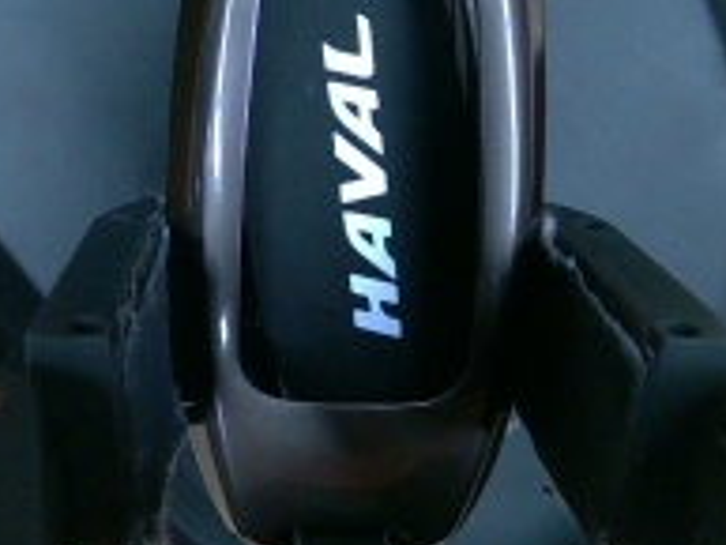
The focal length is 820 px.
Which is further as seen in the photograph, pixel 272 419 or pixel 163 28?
pixel 163 28

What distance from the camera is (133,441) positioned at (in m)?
0.071

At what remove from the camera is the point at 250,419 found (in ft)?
0.271

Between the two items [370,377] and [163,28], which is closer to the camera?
[370,377]

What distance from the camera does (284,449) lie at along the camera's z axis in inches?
3.28

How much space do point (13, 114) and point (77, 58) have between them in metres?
0.014

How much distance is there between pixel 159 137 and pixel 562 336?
8.3 centimetres

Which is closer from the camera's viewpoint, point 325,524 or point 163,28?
point 325,524

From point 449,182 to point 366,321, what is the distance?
16mm

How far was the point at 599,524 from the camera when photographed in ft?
0.256

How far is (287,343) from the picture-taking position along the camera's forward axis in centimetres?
8.4

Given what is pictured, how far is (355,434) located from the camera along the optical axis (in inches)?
3.26

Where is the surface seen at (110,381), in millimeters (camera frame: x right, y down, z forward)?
(-21, 9, 67)

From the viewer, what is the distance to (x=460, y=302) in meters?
0.084

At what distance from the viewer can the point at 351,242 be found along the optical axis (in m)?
0.082

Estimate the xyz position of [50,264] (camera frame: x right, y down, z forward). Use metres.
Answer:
(-0.055, -0.001, 0.139)

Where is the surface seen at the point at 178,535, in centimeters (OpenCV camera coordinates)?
(-3.7, 5.2, 16.0)

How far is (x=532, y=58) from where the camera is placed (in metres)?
0.079

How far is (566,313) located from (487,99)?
0.072 feet
